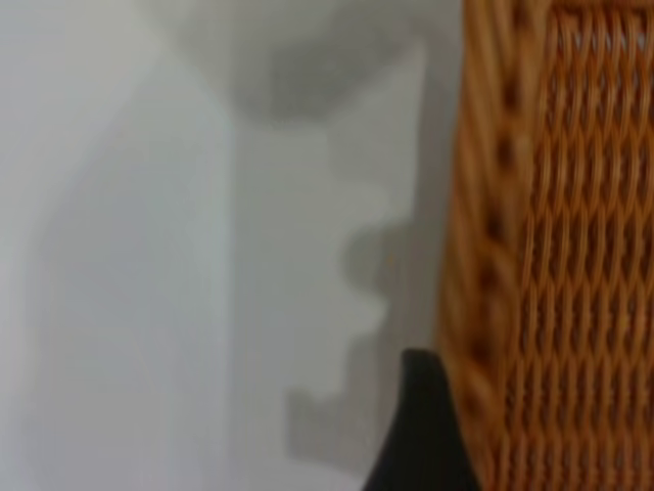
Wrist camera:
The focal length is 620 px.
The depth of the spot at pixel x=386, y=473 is 3 inches.
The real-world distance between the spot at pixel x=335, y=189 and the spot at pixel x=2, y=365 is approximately 6 inches.
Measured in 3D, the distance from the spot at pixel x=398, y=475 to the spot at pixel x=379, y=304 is 6 inches.
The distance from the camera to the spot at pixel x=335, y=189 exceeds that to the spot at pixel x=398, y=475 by 6 inches.
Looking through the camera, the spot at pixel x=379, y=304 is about 9 inches away.
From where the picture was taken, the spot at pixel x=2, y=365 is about 10 inches away.
